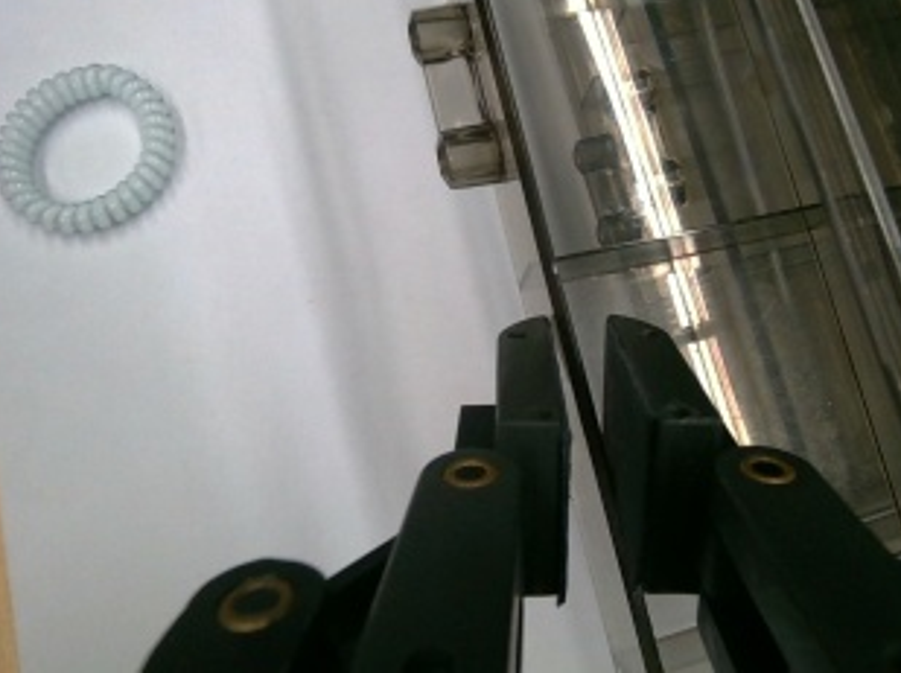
- object width the coil at (88, 83): 5.5 cm
- camera-to-coil at (88, 83) distance: 19.5 cm
